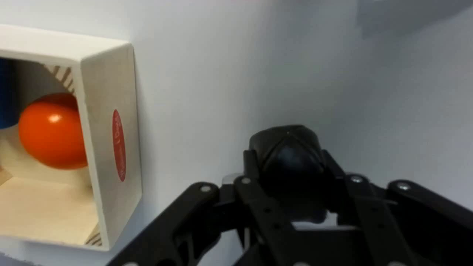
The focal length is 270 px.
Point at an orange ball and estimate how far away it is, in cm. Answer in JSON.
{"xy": [51, 133], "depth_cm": 16.3}
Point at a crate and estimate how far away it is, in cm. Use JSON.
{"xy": [109, 88], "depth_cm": 15.8}
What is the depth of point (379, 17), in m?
0.166
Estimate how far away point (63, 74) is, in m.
0.195
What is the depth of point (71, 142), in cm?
16.5
